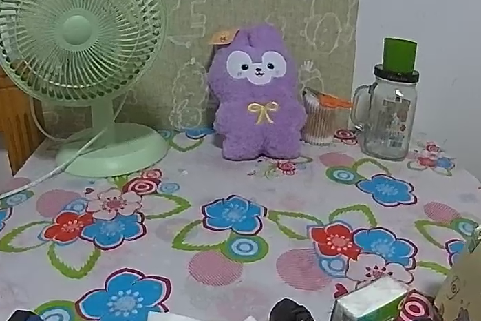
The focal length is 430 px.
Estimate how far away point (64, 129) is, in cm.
73.7
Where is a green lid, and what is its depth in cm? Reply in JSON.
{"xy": [400, 54], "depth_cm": 57.0}
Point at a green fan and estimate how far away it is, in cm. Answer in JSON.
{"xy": [85, 49], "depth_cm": 45.8}
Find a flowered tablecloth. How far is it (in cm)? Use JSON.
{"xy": [146, 236], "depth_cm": 45.4}
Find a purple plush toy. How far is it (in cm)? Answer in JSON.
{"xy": [257, 101], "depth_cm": 60.7}
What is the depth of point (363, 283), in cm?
38.5
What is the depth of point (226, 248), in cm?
43.7
